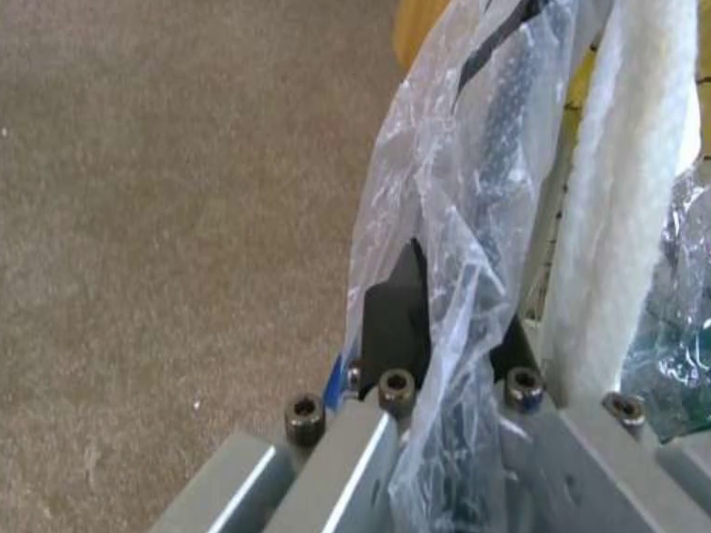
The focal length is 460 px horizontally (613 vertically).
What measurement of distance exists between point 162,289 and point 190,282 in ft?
0.080

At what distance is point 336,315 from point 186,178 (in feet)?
0.641

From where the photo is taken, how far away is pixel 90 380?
0.382 m

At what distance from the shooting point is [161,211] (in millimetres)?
471

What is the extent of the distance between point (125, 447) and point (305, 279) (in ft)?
0.630

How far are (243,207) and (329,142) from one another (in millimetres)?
134

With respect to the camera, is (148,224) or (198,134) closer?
(148,224)

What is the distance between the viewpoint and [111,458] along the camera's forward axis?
359 millimetres

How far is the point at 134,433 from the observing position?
14.55 inches

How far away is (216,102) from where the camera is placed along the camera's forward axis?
1.832 feet

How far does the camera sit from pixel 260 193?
1.670 ft

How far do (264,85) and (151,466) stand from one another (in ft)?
1.220

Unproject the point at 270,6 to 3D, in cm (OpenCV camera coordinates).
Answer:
(-12.2, -28.2, 67.4)

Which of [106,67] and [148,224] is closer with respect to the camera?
[148,224]

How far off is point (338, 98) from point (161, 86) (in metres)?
0.213

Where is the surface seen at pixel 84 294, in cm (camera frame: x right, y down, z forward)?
(-23.7, 1.9, 41.5)

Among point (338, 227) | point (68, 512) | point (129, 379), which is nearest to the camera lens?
point (68, 512)

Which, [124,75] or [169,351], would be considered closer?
[169,351]

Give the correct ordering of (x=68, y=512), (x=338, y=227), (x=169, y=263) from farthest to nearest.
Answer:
(x=338, y=227)
(x=169, y=263)
(x=68, y=512)

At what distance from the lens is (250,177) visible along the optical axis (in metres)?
0.517

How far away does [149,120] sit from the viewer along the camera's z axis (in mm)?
523

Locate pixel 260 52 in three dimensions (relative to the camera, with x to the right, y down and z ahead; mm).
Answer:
(-126, -213, 622)

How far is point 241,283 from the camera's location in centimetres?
45.3
